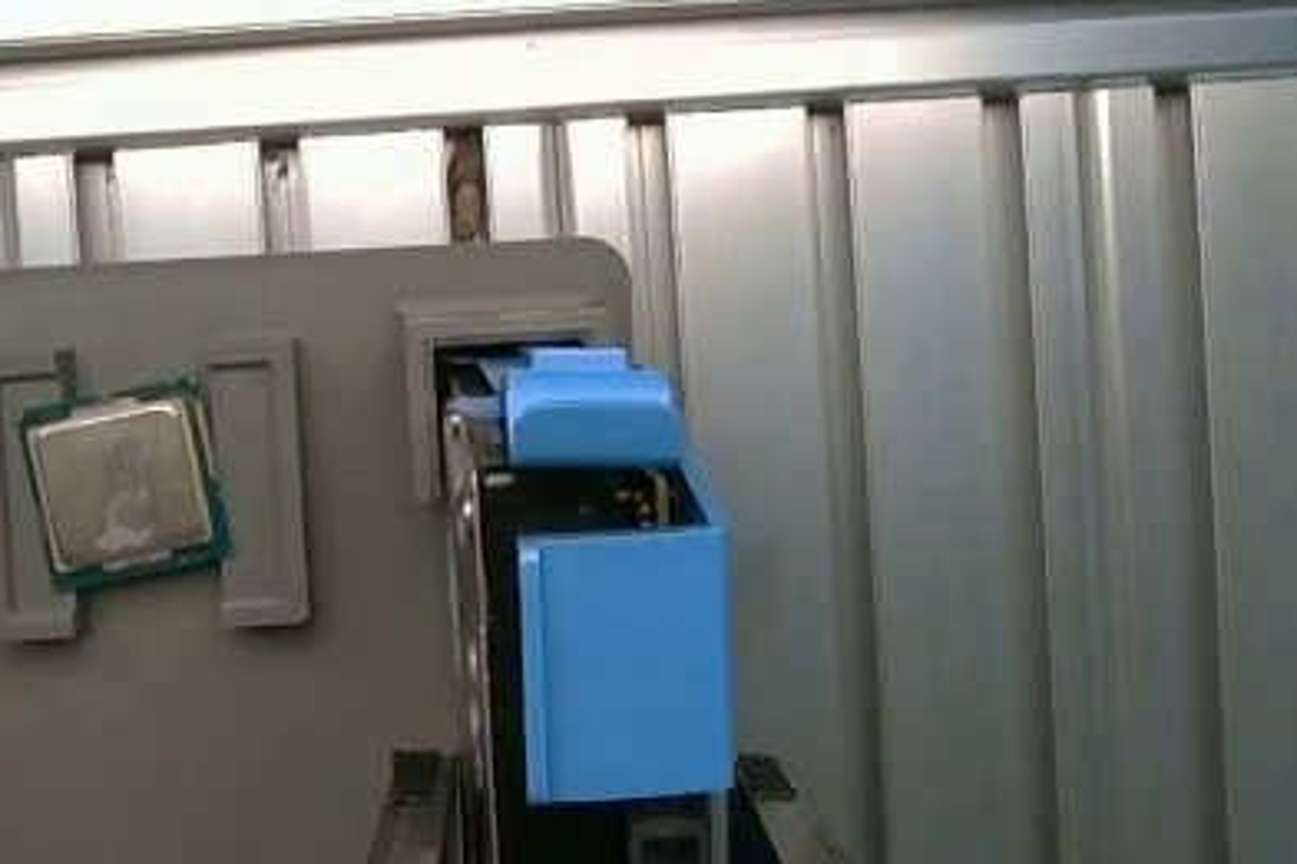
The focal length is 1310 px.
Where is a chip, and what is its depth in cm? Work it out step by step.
Location: (124, 475)
Edge pixels: (109, 397), (145, 575)
Apparent size = sqrt((145 - 109)**2 + (575 - 397)**2) = 182 px
Real size ~ 3.7 cm
Depth = focal length * real size / apparent size = 1310 * 3.7 / 182 = 26.6 cm
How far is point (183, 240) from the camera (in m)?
0.281
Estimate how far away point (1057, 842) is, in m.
0.294
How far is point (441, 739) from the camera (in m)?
0.278
